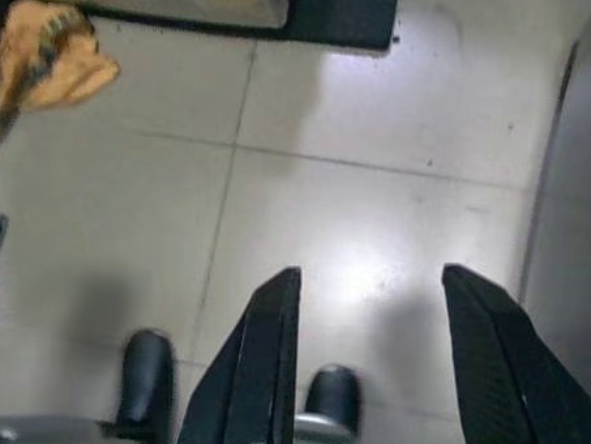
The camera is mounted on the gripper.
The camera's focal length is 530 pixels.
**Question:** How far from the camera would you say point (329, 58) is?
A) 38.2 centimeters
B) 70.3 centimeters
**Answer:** B)

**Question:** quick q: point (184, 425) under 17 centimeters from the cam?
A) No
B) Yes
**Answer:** B)

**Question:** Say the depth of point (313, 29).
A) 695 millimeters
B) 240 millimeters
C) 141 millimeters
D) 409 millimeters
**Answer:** A)

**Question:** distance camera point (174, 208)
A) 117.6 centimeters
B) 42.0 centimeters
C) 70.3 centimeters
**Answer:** C)

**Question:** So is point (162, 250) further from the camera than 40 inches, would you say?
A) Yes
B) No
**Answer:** B)

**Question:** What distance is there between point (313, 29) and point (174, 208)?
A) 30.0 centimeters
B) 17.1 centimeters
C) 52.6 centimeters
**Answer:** A)

